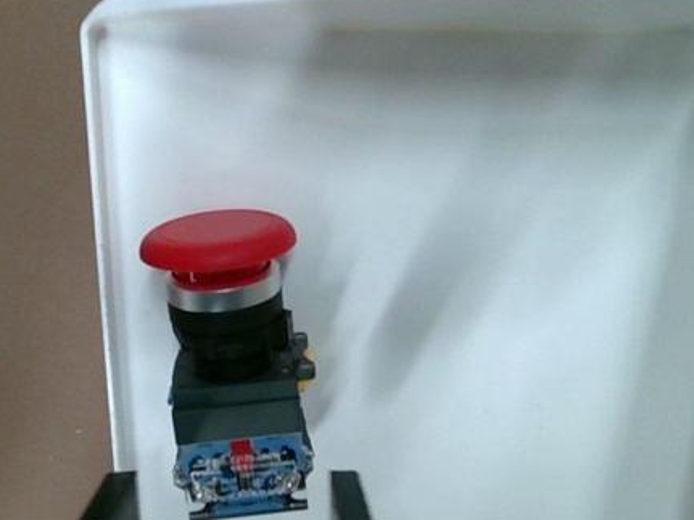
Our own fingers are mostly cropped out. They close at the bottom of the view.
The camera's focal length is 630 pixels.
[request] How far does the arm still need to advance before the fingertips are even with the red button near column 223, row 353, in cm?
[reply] Approximately 1.5cm.
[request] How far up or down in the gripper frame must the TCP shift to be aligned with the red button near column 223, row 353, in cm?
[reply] Up by 3.6cm.
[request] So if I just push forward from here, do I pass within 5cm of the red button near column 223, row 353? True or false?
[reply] true
